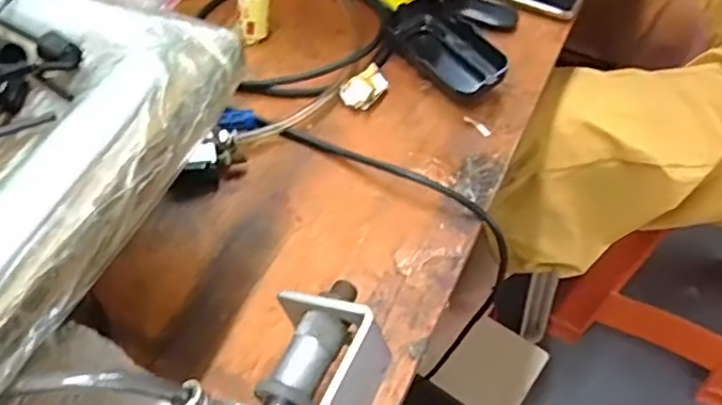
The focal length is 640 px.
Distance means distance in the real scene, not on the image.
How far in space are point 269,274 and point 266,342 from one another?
0.049 metres

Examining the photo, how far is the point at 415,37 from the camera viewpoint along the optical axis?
0.541 m

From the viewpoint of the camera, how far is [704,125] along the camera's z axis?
0.624 metres

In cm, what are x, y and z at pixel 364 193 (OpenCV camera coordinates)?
(0.2, -0.5, 44.3)

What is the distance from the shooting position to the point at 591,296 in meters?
1.077

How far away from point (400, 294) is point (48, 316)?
0.701 ft

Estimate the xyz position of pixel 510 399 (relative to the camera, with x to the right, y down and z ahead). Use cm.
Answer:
(21.7, 28.9, 92.0)

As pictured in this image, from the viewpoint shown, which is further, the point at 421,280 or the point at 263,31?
the point at 263,31

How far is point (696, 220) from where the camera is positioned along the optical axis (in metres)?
0.687

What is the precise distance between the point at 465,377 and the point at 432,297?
1.876ft

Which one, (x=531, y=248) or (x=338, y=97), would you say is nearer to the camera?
(x=338, y=97)

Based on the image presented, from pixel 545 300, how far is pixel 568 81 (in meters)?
0.606

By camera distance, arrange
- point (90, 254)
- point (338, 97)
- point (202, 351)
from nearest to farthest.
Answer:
point (90, 254) → point (202, 351) → point (338, 97)

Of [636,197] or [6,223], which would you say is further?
[636,197]

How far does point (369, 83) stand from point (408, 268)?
167 mm

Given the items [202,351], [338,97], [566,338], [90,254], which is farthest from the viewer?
[566,338]

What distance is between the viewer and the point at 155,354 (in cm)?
35.9

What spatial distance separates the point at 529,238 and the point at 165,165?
1.600 feet

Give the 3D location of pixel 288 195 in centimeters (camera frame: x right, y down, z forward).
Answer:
(-5.1, -0.4, 44.1)

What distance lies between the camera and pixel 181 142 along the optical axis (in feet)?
0.972

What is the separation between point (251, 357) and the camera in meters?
0.362

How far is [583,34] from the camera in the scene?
1.017m

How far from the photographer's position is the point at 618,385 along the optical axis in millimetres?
1091
